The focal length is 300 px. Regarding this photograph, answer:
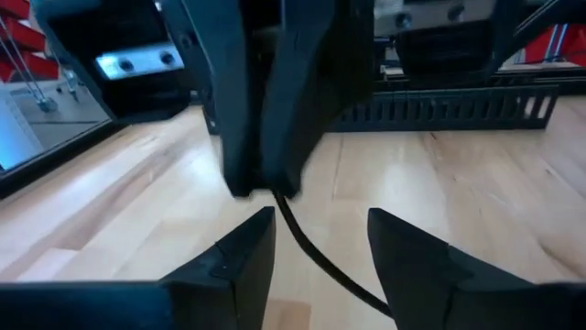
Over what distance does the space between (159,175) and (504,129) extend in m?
0.401

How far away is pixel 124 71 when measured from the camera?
134 mm

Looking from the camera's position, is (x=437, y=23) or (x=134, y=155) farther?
(x=134, y=155)

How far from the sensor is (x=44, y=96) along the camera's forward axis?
3.528 m

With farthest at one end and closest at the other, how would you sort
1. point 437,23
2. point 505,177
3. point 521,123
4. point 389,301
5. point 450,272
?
point 521,123 > point 505,177 > point 437,23 > point 389,301 > point 450,272

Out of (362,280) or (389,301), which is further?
(362,280)

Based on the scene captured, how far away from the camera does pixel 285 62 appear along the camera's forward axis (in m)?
0.079

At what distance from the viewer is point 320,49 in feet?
0.268

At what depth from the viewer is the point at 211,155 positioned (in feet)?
1.187

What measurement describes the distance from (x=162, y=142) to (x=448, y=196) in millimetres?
357

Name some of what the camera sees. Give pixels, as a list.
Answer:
- thin black plastic ziptie (320,261)

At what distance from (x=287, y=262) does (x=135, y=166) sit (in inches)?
9.70

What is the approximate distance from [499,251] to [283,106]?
197 millimetres

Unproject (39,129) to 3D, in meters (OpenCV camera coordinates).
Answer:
(-2.557, -0.385, 2.930)

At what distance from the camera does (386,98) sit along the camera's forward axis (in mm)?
349

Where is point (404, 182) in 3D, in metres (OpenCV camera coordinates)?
(0.101, 0.014, 0.274)

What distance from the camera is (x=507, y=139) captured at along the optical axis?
0.324m

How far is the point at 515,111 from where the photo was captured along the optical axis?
0.331m
